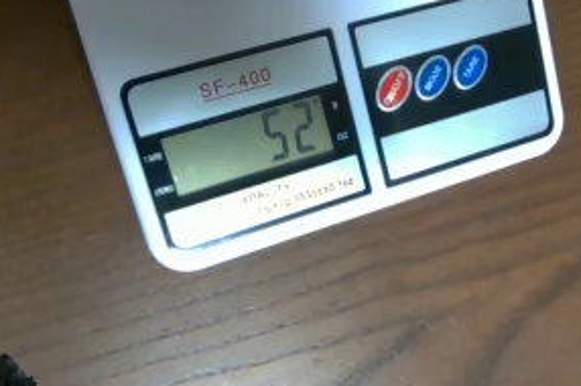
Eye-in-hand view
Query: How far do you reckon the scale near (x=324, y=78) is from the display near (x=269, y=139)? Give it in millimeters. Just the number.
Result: 26
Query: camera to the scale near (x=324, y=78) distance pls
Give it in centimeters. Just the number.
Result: 21.1
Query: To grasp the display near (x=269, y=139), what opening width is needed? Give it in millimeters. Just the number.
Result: 18
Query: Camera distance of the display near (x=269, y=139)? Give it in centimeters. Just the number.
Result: 20.9
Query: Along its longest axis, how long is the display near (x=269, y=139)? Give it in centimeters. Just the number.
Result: 5.2
